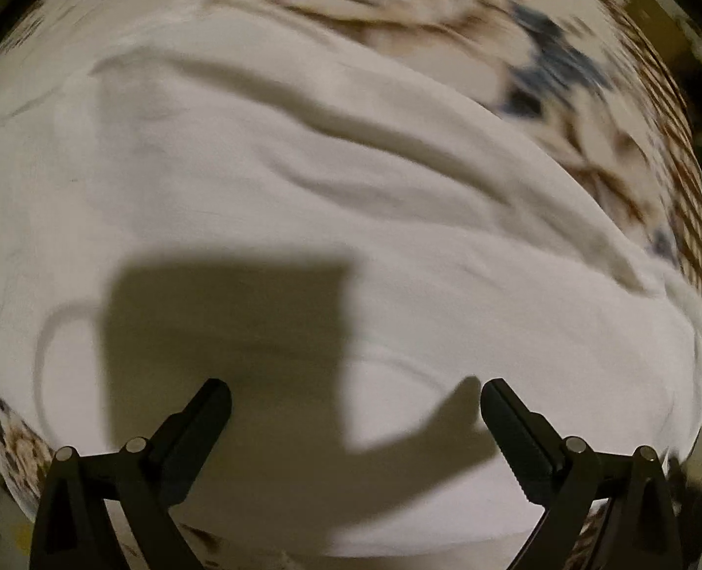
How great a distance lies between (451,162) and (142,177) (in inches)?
5.70

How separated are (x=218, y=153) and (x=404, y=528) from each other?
20.7 cm

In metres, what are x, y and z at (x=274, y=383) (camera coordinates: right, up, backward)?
(-0.032, -0.040, -0.116)

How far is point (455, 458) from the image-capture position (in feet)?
0.412

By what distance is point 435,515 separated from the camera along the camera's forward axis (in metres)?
0.124

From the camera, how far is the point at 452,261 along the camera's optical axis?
0.409 ft

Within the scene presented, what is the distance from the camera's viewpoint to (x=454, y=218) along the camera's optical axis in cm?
12.4

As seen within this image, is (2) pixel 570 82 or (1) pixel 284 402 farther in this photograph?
(2) pixel 570 82

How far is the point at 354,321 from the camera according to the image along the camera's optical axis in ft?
0.396

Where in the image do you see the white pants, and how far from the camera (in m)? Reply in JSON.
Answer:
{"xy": [304, 194], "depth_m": 0.117}

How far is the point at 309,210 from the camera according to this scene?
0.385ft

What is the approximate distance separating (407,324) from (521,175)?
0.094m

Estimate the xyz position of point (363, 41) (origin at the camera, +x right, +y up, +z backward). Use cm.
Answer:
(0.6, 13.7, -12.8)

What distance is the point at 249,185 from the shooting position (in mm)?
113

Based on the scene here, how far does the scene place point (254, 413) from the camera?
115mm

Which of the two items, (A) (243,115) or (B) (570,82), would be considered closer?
(A) (243,115)

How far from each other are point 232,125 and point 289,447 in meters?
0.146

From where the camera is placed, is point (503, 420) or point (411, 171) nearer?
point (503, 420)

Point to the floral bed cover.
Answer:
(451, 22)
